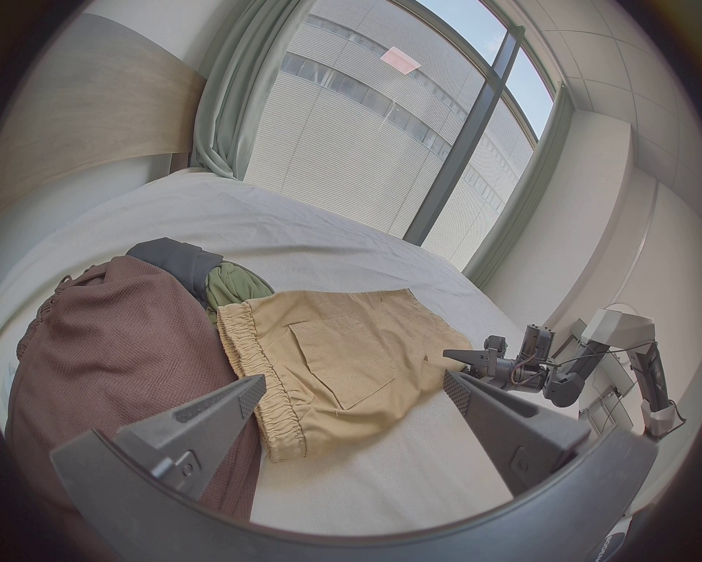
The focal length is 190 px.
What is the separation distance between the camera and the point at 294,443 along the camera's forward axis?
4.59 inches

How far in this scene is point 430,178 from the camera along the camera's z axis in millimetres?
1320

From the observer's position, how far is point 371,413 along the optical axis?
17.3cm

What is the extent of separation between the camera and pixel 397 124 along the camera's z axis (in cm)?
102.5

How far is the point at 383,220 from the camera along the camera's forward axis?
1421 mm

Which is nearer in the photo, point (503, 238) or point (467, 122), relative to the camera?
point (467, 122)

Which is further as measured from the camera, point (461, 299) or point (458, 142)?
point (458, 142)

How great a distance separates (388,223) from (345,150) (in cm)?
63.5

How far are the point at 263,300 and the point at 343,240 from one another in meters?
0.549

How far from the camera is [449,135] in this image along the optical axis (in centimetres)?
113.7

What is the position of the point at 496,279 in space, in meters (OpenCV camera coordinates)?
(1.608, -0.016, 1.764)

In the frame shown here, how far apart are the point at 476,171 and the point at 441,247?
73.3 cm

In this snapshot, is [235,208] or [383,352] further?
[235,208]

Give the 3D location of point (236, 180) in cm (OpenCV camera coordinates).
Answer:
(-61.3, -54.4, 85.6)

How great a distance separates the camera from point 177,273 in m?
0.184

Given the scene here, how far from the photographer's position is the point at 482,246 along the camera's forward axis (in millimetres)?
1590

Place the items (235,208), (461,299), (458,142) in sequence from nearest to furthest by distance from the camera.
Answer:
(235,208), (461,299), (458,142)

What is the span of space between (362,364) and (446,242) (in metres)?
1.648

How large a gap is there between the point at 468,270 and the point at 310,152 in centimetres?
170.4

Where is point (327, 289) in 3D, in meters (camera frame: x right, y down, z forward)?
(-0.047, 0.018, 0.395)

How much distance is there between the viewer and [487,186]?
135.8 centimetres

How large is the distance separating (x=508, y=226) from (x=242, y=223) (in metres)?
2.115

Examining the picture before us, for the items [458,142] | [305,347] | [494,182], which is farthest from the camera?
[494,182]
